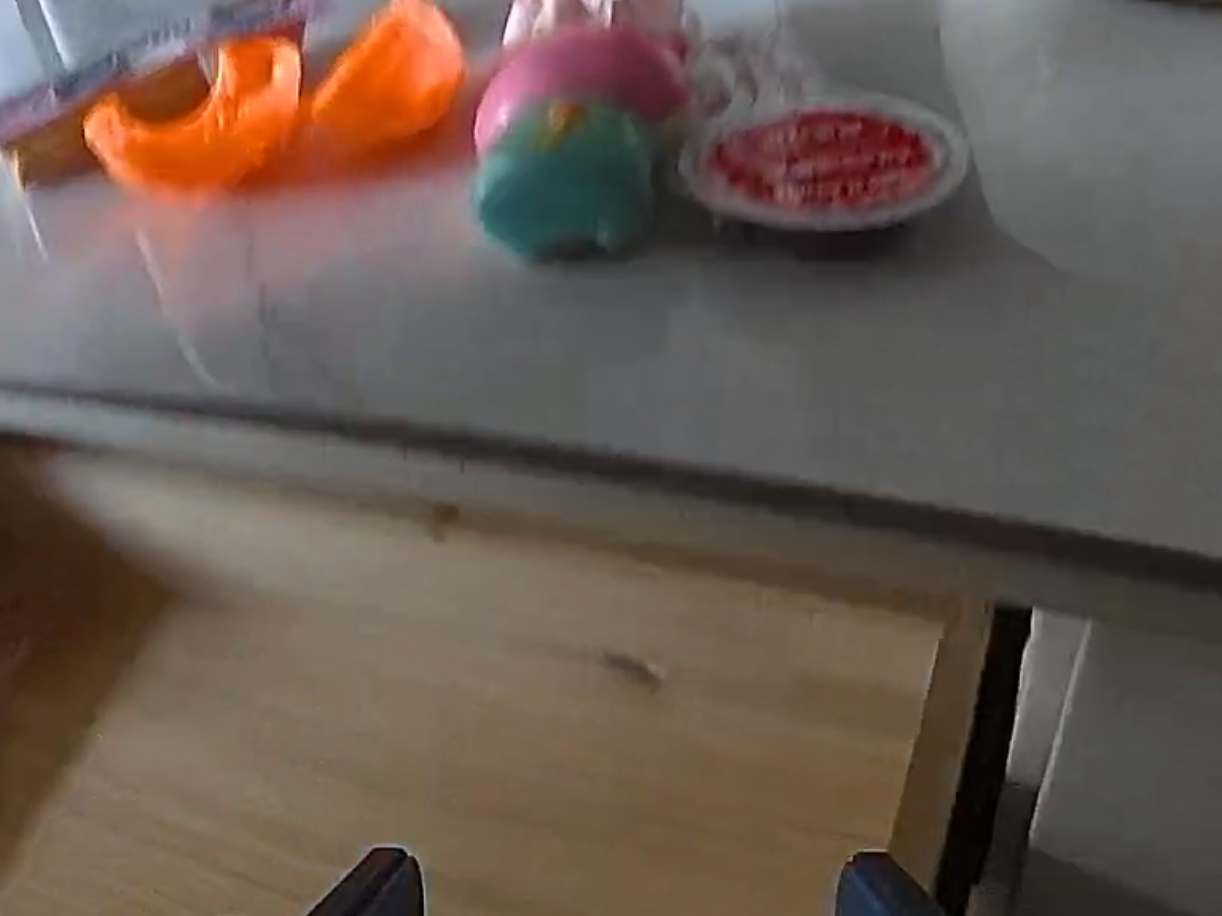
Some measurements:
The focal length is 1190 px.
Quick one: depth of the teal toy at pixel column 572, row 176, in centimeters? ~22 centimeters
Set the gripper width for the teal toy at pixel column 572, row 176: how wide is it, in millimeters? ~36 millimeters
